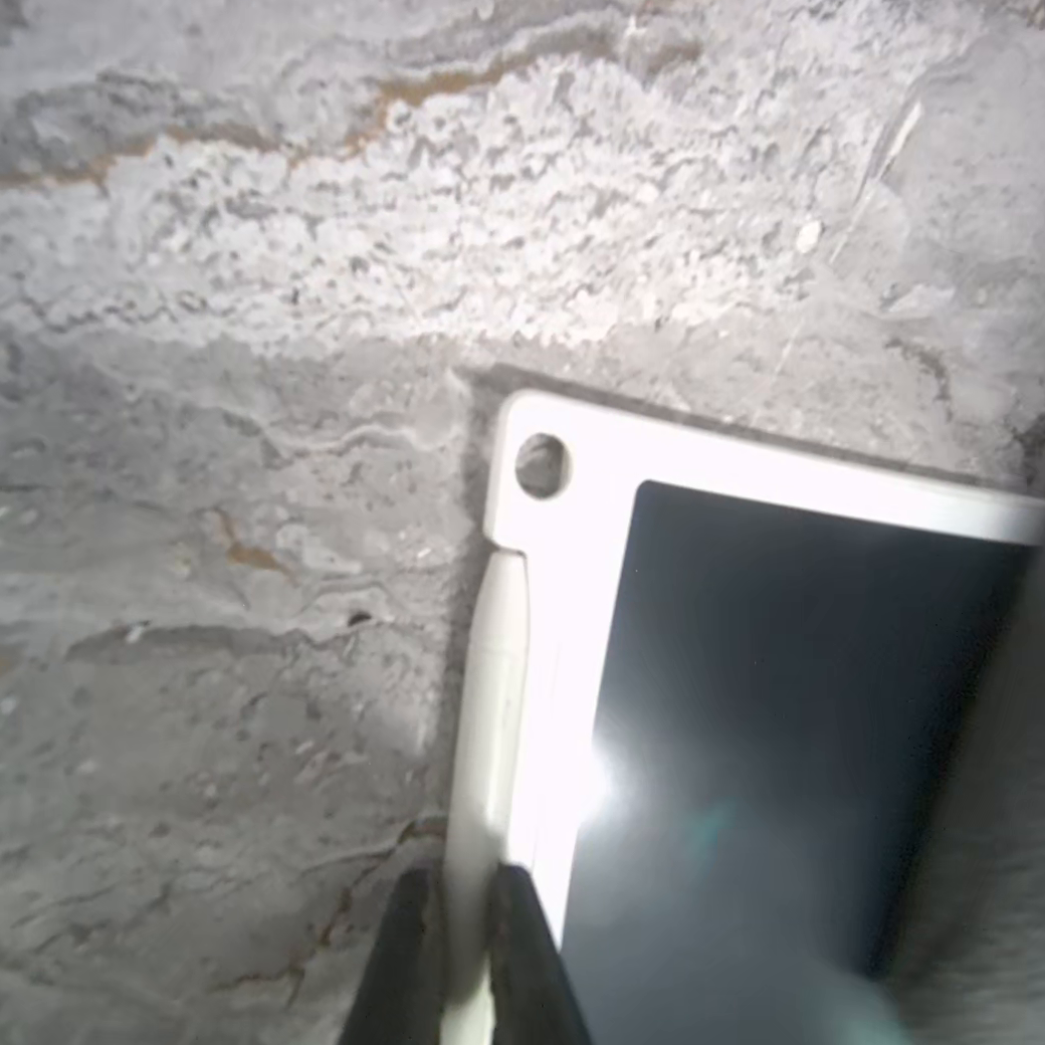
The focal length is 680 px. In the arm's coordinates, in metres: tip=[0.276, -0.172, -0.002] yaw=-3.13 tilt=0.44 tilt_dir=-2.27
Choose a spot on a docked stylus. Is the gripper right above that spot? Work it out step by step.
Docked stylus: at (500, 626)
Where the gripper would land: (471, 918)
Error right in the picture: about 0.001 m
Error up in the picture: about 0.041 m
Picture right, in the arm's axes = (cos(yaw), sin(yaw)) = (cos(-3.13), sin(-3.13)) = (-1.000, -0.012)
Picture up, in the arm's axes = (-sin(yaw), cos(yaw)) = (0.012, -1.000)
Move = error right * picture right + error up * picture up = 0.001 * (-1.000, -0.012) + 0.041 * (0.012, -1.000) = (-0.001, -0.041) m
Target = tip + move = (0.276, -0.172) + (-0.001, -0.041) = (0.275, -0.213) m
Length of the move = sqrt((-0.001)^2 + (-0.041)^2) = 0.041 m
Lined up (within 0.02 m)? 0.041 >= 0.02, so no
